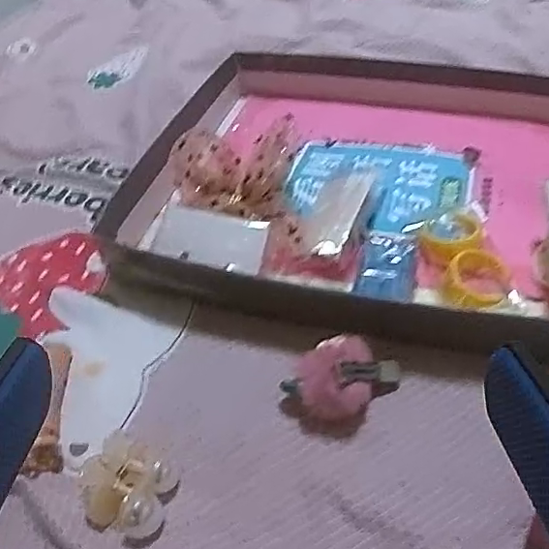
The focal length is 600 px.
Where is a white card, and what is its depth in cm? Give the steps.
Position in the image: (210, 237)
Edges: (157, 228), (264, 249)
Span in the image = sqrt((264 - 157)^2 + (249 - 228)^2) = 109 px
Real span ≈ 6.4 cm
Distance = focal length * real span / span in the image = 600 * 6.4 / 109 = 35.2 cm
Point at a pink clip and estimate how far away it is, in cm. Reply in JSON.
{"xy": [336, 387], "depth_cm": 24.6}
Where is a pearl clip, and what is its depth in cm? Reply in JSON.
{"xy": [128, 489], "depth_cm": 22.4}
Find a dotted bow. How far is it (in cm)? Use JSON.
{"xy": [225, 165], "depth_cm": 37.7}
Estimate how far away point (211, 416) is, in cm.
27.1
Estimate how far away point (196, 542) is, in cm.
22.0
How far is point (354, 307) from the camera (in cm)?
28.4
